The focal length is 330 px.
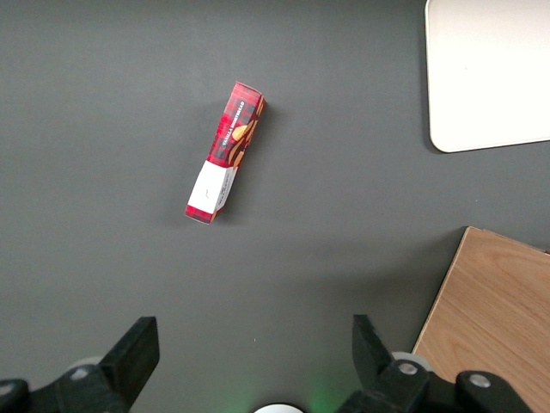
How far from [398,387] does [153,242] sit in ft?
1.91

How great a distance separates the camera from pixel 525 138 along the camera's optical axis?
22.55 inches

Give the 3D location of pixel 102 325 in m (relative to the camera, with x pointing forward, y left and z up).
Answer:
(0.643, 0.339, -0.222)

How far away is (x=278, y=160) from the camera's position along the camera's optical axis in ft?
1.92

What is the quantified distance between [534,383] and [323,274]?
327 mm

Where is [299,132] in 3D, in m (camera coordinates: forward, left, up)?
(0.577, -0.038, 0.135)

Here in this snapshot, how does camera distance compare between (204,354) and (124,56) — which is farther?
(204,354)

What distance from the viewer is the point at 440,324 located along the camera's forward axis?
0.58 m

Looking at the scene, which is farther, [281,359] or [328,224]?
[281,359]

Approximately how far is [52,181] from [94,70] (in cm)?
20.8

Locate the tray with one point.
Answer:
(490, 77)

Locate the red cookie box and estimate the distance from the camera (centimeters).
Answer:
[225,151], 47.8 centimeters

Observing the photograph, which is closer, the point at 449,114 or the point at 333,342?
the point at 449,114

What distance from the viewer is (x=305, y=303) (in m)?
0.63

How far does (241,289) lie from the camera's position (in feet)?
2.06

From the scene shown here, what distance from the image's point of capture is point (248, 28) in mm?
546

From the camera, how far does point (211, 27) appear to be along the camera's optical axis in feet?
1.79

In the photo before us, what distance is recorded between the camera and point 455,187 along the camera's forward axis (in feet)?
1.94

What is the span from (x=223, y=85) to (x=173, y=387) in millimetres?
589
